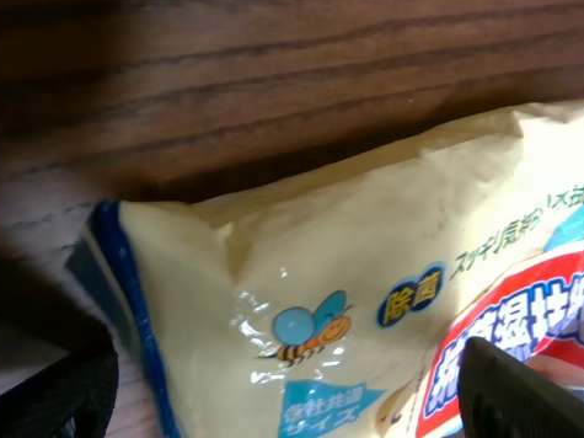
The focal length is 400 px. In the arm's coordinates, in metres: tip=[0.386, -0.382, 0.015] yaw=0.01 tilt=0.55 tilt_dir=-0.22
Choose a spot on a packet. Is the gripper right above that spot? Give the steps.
Packet: at (298, 294)
Spot straight below the gripper: (275, 359)
Gap right in the image ≈ 0.000 m
Gap up in the image ≈ 0.028 m
Image right, in the arm's axes = (cos(yaw), sin(yaw)) = (cos(0.01), sin(0.01)) = (1.000, 0.010)
Image up, in the arm's axes = (-sin(yaw), cos(yaw)) = (-0.010, 1.000)
Move = gap right × image right + gap up × image up = 0.000 × (1.000, 0.010) + 0.028 × (-0.010, 1.000) = (0.000, 0.028) m
New position = tip + move = (0.386, -0.382) + (0.000, 0.028) = (0.386, -0.354) m
Distance to move = √(0.000² + 0.028²) = 0.028 m
Lined up (within 0.02 m)? 0.028 ≥ 0.02, so no
